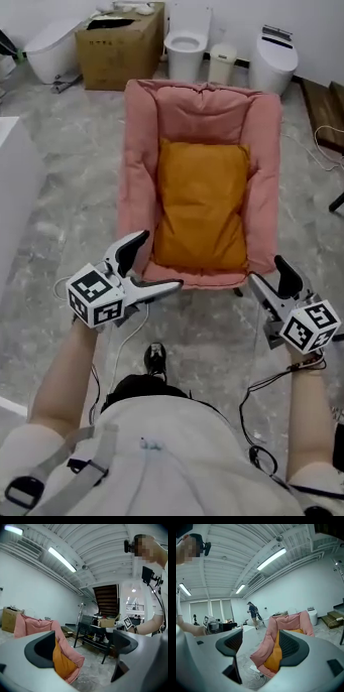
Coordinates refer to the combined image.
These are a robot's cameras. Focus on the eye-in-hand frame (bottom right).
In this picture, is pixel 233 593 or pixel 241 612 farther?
pixel 241 612

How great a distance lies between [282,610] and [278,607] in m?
0.301

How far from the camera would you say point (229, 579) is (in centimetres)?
212.3

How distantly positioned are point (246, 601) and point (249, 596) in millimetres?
663

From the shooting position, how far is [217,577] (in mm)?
1673

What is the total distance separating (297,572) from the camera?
1737mm

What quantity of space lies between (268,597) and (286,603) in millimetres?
1156

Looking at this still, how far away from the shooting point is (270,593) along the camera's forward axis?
3.036 metres

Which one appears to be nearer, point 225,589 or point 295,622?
point 295,622

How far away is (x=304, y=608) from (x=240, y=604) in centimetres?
472.9

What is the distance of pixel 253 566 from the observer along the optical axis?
1.736 meters

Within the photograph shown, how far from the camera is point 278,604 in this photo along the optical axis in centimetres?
274.0

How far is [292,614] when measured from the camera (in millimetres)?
717

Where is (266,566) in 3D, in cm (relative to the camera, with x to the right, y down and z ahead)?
(29.8, -193.2, 187.8)

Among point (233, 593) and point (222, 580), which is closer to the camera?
point (222, 580)

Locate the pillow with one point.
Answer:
(275,657)

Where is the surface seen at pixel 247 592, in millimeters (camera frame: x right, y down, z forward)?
(-1106, -1324, 4029)

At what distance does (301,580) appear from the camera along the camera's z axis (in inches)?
66.71
